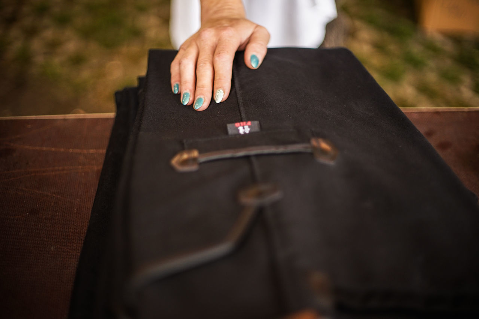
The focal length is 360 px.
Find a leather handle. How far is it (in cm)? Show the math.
Location: (312, 147)
Opposite edges: (170, 162), (335, 147)
Apparent span = √((335 − 170)² + (162 − 147)²) = 166 px
Actual span ≈ 15.8 cm
Distance from the camera = focal length × actual span ÷ apparent span = 360 × 15.8 ÷ 166 = 34.3 cm
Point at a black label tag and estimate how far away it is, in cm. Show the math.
Location: (243, 127)
Opposite edges: (227, 129), (259, 125)
Apparent span = √((259 − 227)² + (129 − 125)²) = 32 px
Actual span ≈ 3.4 cm
Distance from the camera = focal length × actual span ÷ apparent span = 360 × 3.4 ÷ 32 = 38.2 cm
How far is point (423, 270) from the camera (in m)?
0.293
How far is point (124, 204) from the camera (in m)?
0.318
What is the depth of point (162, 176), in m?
0.333
